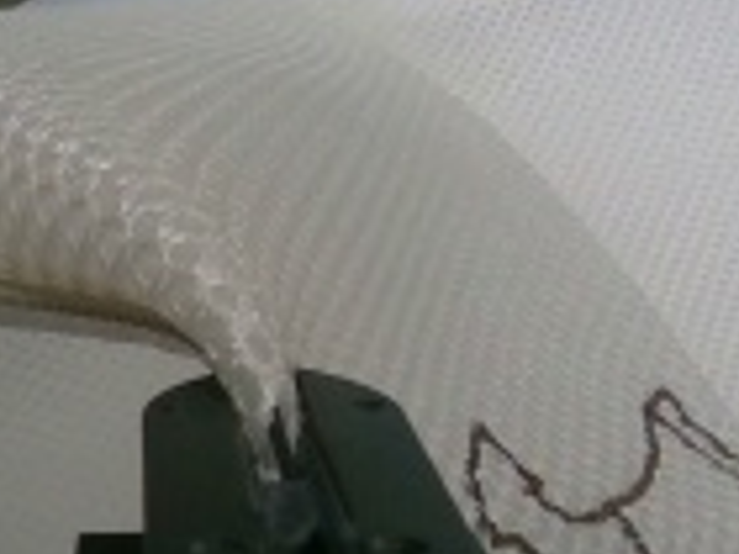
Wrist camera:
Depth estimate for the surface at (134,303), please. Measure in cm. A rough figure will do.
13 centimetres.
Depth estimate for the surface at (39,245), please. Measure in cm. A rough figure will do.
14 centimetres.
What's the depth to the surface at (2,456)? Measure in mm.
225 millimetres.
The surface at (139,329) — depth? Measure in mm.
134 millimetres.
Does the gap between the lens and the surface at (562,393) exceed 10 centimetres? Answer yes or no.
Yes.
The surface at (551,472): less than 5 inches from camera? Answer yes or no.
No.
